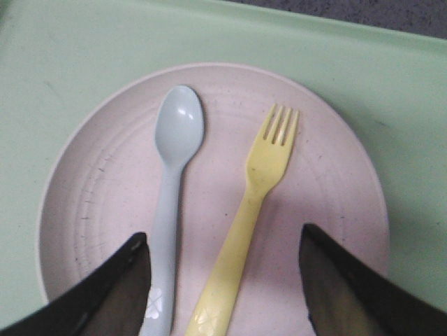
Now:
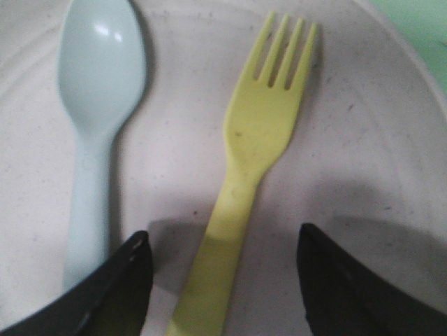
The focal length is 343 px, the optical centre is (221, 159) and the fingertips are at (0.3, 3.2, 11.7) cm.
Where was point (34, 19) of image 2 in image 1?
[145, 103]
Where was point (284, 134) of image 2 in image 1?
[280, 170]
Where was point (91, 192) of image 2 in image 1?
[169, 198]
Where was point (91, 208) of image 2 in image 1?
[168, 207]
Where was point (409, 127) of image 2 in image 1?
[351, 169]
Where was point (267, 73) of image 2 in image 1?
[271, 136]
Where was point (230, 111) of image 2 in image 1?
[249, 156]
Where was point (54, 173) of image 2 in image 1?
[147, 187]
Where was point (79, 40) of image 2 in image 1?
[168, 115]
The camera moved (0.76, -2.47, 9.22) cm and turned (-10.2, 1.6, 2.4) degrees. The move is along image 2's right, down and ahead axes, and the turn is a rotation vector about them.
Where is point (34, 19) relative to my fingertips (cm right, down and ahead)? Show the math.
Match in image 1: (145, 103)
Lens distortion: small
With the camera's turn undone = (145, 103) rotated by (10.2, -1.6, -2.4) degrees = (127, 41)
Disparity in x = 127 − 34 = 93 px
Pixels from centre = 127 − 221 = -94 px
Depth = (focal length × move right − pixels from centre × move ahead) / disparity = (343 × 0.76 − (-94) × 9.22) / 93 = (260.68 − (-866.68)) / 93 = 1127.36 / 93 = 12.1 cm
Right of the camera = (x − centre x) × depth / focal length = (34 − 221) × 12.1 / 343 = -6.6 cm
Down from the camera = (y − centre y) × depth / focal length = (19 − 159) × 12.1 / 343 = -4.9 cm
From the fingertips = (right, down, depth) − fingertips = (-6.6, -4.9, 12.1) − (0.3, 3.2, 11.7) = (-6.9, -8.1, 0.4) cm
Between the fingers? no
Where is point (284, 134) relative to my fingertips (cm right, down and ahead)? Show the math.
Match in image 1: (280, 170)
Lens distortion: small
With the camera's turn undone = (280, 170) rotated by (10.2, -1.6, -2.4) degrees = (270, 106)
Disparity in y = 106 − 134 = -28 px
Pixels from centre = 106 − 159 = -53 px
Depth = (focal length × move down − pixels from centre × move ahead) / disparity = (343 × (-2.47) − (-53) × 9.22) / (-28) = (-847.21 − (-488.66)) / (-28) = -358.55 / (-28) = 12.8 cm
Right of the camera = (x − centre x) × depth / focal length = (284 − 221) × 12.8 / 343 = 2.4 cm
Down from the camera = (y − centre y) × depth / focal length = (134 − 159) × 12.8 / 343 = -0.9 cm
From the fingertips = (right, down, depth) − fingertips = (2.4, -0.9, 12.8) − (0.3, 3.2, 11.7) = (2.1, -4.1, 1.1) cm
Between the fingers? no
